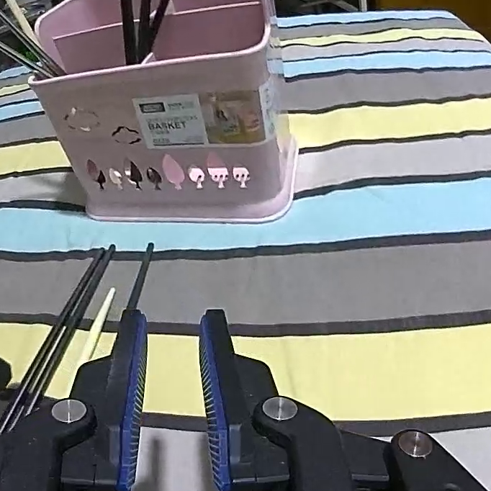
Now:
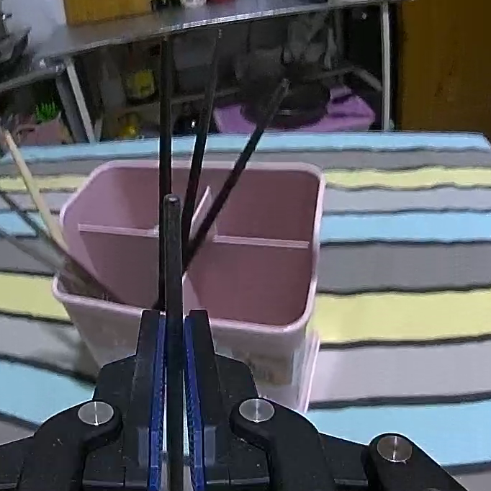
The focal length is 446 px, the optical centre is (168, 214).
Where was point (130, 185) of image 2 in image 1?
[98, 6]
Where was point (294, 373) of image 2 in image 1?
[263, 118]
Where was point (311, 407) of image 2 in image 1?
[296, 195]
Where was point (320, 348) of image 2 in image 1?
[299, 151]
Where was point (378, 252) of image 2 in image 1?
[348, 80]
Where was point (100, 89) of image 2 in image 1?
hidden
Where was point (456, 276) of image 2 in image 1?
[428, 92]
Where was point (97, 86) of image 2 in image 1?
hidden
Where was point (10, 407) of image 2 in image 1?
out of view
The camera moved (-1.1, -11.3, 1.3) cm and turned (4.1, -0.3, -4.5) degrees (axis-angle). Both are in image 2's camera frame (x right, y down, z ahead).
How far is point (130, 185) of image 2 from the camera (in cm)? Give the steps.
Match in image 1: (98, 6)
Lens distortion: too large to triangulate
Estimated depth ≈ 29.3 cm
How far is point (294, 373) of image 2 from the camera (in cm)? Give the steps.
Match in image 1: (263, 118)
Lens distortion: too large to triangulate
Estimated depth ≈ 21.6 cm
